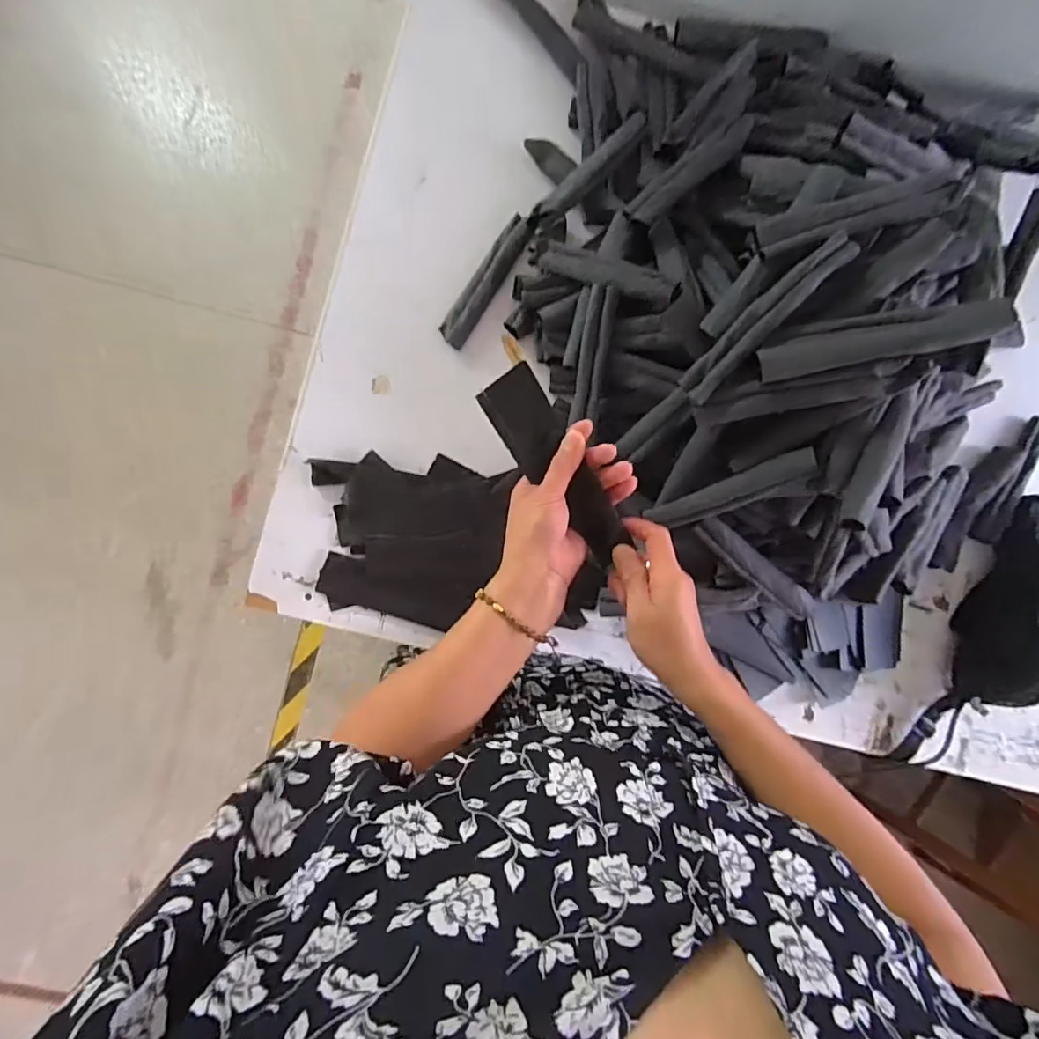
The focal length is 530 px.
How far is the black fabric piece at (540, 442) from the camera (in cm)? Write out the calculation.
Edges: (496, 379), (611, 563)
True size: about 18.5 cm
Size in the image = sqrt((611 - 496)^2 + (563 - 379)^2) = 217 px
Depth = focal length * true size / size in the image = 530 * 18.5 / 217 = 45.2 cm
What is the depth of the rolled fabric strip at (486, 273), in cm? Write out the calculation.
Edges: (526, 217), (446, 344)
True size: about 18.7 cm
Size in the image = sqrt((526 - 446)^2 + (344 - 217)^2) = 150 px
Depth = focal length * true size / size in the image = 530 * 18.7 / 150 = 66.1 cm
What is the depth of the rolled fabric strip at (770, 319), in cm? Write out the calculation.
Edges: (686, 393), (848, 238)
True size: about 21.1 cm
Size in the image = sqrt((848 - 686)^2 + (393 - 238)^2) = 224 px
Depth = focal length * true size / size in the image = 530 * 21.1 / 224 = 49.9 cm
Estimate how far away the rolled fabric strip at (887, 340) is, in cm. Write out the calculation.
Edges: (759, 364), (1016, 314)
True size: about 22.5 cm
Size in the image = sqrt((1016 - 759)^2 + (364 - 314)^2) = 262 px
Depth = focal length * true size / size in the image = 530 * 22.5 / 262 = 45.5 cm
